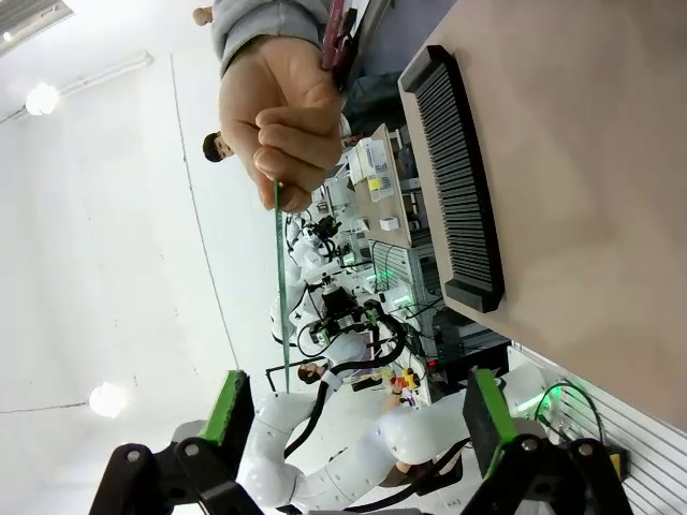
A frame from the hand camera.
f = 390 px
Okay, the surface at (403, 456) versus the surface at (37, 304): which one's closer to the camera?
the surface at (403, 456)
How far does the surface at (45, 377) lie from the point of view of this shot, in meters?
4.17 m
How much is the distance from the surface at (16, 231) to the surface at (45, 377), in meters?
2.14 m
I'd like the distance from the camera to the surface at (161, 145). Use meters.
4.89 m
Guess how far the surface at (16, 231) is from the lens. Use meters.
4.10 m
Estimate depth: the surface at (78, 159). Use meters.
4.39 m
